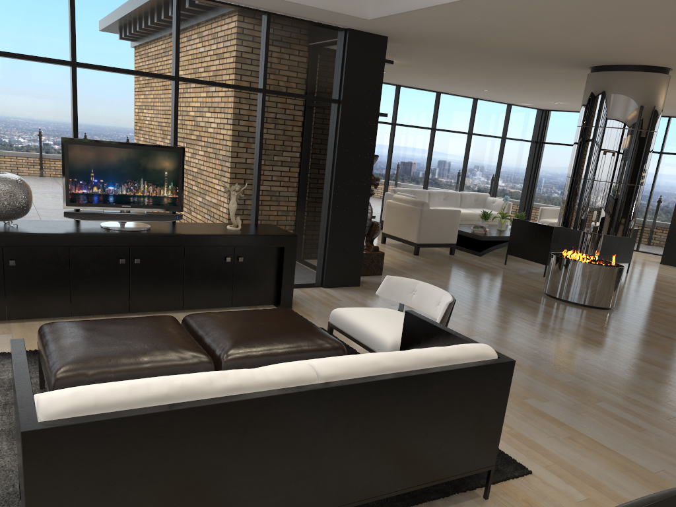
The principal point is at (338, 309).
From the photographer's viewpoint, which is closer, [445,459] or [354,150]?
[445,459]

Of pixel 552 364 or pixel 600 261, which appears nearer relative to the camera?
pixel 552 364

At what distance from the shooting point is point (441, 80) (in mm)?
9541

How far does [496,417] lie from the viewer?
9.07 feet

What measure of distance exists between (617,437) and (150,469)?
303cm

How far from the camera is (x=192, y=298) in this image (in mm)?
5286

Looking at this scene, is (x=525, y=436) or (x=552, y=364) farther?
(x=552, y=364)

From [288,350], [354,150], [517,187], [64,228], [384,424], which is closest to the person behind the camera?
[384,424]

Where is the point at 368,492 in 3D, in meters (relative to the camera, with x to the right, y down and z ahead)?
(0.13, 0.78, 2.48)

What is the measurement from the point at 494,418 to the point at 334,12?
4118 millimetres

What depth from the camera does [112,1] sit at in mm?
4909

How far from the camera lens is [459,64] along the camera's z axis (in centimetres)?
760

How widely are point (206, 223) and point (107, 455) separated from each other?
13.3ft

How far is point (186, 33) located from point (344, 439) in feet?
14.6

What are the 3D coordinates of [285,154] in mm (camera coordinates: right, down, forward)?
(-547, -1612, 6078)

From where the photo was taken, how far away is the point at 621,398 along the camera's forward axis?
4381 millimetres

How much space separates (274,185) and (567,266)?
12.1 feet

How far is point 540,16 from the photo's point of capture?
4.61 metres

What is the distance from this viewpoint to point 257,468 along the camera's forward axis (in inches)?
84.7

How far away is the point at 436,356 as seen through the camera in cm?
254

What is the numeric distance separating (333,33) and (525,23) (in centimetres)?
198

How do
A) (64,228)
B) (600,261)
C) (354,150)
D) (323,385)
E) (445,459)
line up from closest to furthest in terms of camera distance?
(323,385) → (445,459) → (64,228) → (354,150) → (600,261)

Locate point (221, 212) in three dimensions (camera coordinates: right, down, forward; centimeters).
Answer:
(-118, -98, 592)
